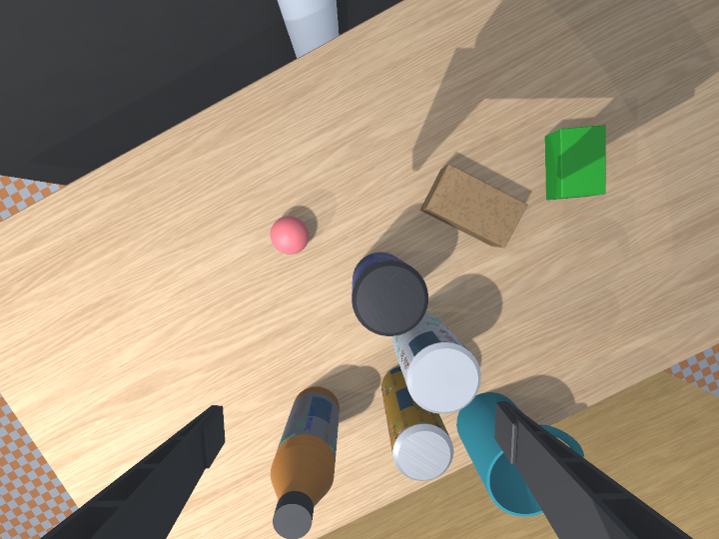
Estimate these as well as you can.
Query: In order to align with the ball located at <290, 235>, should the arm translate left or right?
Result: left
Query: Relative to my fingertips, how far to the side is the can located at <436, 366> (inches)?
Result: 2.7 inches right
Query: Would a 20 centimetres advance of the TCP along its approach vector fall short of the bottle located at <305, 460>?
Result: no
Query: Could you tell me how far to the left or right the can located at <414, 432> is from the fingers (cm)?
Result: 4.8 centimetres right
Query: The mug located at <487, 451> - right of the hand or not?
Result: yes
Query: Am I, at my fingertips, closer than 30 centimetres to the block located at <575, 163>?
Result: no
